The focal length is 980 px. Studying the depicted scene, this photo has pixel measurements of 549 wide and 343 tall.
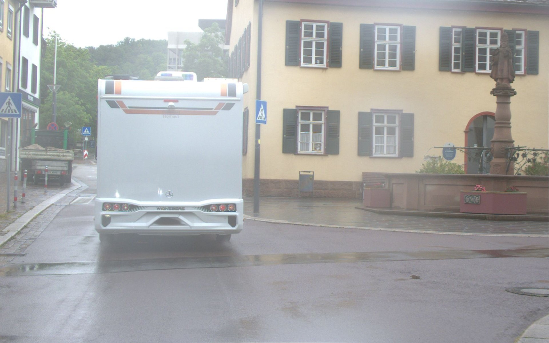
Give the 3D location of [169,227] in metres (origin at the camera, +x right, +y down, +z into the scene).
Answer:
(-1.52, 0.87, 14.41)

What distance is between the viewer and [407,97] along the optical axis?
114 feet

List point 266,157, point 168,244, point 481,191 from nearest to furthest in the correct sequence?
point 168,244 → point 481,191 → point 266,157

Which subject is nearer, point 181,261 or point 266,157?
point 181,261

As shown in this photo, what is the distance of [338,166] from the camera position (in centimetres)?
3430

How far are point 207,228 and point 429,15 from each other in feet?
72.9

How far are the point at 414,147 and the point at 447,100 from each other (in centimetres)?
207

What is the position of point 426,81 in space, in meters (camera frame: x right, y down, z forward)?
(5.46, -3.04, 34.75)

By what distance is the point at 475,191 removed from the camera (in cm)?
2312

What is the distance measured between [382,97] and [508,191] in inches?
468

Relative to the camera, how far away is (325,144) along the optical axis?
113ft

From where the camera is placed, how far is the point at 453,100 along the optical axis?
3482 centimetres

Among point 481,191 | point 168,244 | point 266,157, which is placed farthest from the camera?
point 266,157

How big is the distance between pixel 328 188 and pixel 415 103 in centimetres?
430

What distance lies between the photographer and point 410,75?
34.7 m

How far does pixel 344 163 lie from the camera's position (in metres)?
34.3

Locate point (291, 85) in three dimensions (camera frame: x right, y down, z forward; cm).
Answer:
(65, -286, 3421)

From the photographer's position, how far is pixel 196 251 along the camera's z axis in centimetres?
1458

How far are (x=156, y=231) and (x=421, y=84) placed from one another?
21842 millimetres

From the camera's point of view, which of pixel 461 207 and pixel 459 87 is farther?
pixel 459 87

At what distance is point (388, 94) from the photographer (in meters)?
34.6

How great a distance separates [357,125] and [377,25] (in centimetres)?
359

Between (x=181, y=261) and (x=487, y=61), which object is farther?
(x=487, y=61)
